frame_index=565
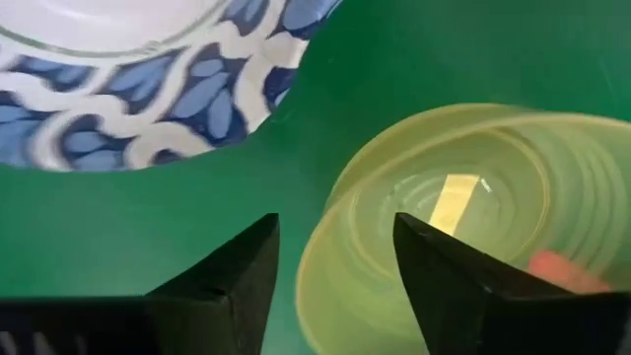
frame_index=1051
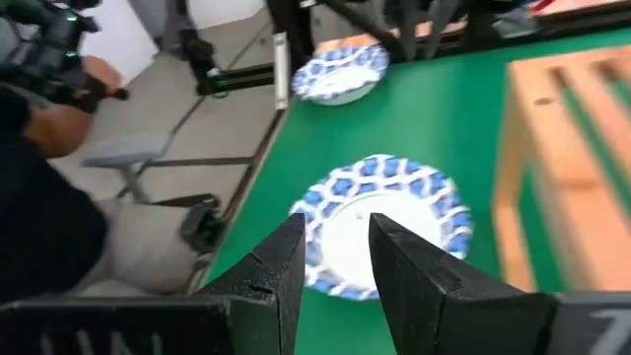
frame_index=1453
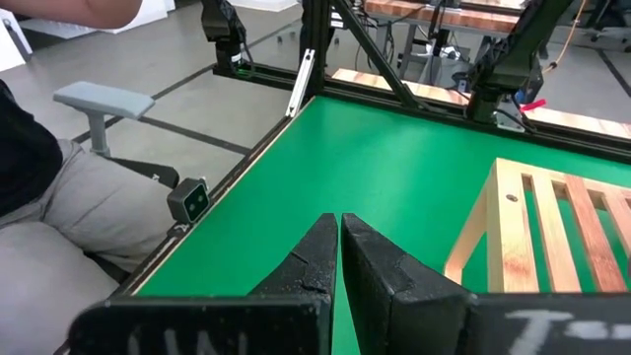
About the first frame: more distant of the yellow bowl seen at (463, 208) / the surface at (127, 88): The yellow bowl seen at (463, 208).
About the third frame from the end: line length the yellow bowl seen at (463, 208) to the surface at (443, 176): 1.7 centimetres.
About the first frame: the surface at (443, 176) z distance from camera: 12.2 centimetres.
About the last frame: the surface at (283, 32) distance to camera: 365.9 centimetres.
